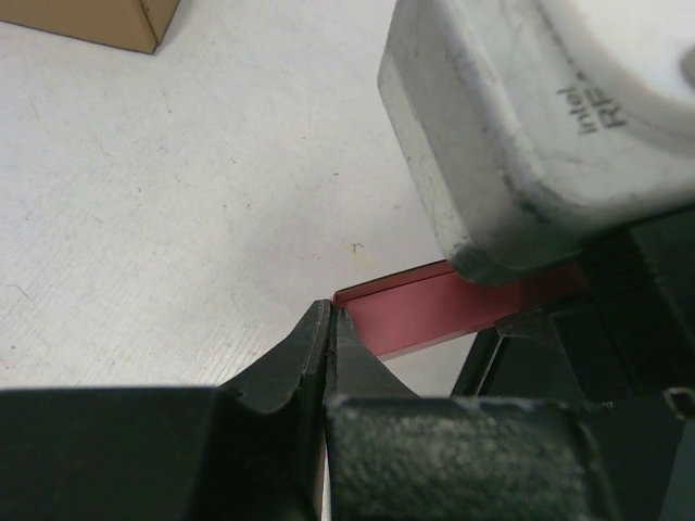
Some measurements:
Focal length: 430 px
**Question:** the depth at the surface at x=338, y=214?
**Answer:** approx. 32.0 cm

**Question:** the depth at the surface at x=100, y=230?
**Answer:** approx. 30.2 cm

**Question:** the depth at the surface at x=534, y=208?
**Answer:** approx. 4.1 cm

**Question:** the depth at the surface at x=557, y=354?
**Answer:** approx. 30.1 cm

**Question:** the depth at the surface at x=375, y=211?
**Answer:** approx. 32.3 cm

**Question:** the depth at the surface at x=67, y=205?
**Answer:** approx. 30.5 cm

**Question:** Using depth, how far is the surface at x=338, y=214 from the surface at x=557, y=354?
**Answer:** approx. 18.7 cm

